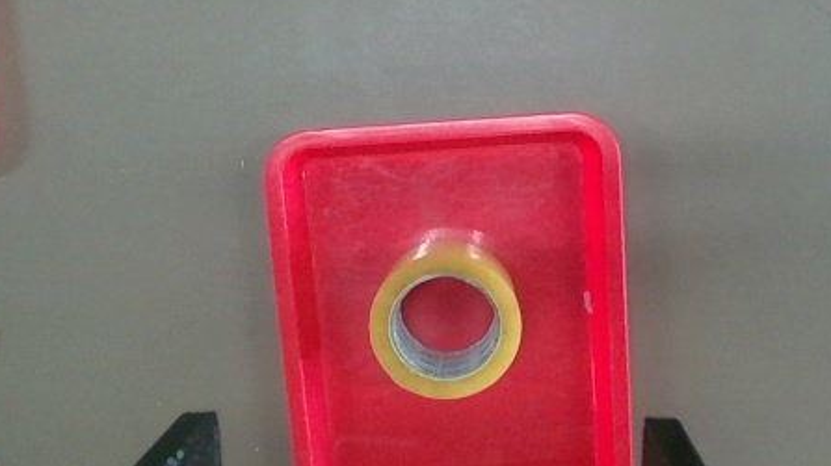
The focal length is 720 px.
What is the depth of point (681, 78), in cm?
55.6
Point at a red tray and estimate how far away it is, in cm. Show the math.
Position in the image: (521, 457)
Endpoints: (283, 341), (625, 318)
Span in pixels = sqrt((625 - 283)^2 + (341 - 318)^2) = 343 px
Real span: about 26.3 cm
Depth = focal length * real span / span in pixels = 720 * 26.3 / 343 = 55.2 cm
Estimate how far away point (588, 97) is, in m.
0.557
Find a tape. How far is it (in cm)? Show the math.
Position in the image: (434, 374)
Endpoints: (446, 240), (446, 398)
Span in pixels = 398 - 240 = 158 px
Real span: about 11.7 cm
Depth = focal length * real span / span in pixels = 720 * 11.7 / 158 = 53.3 cm
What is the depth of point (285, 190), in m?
0.538
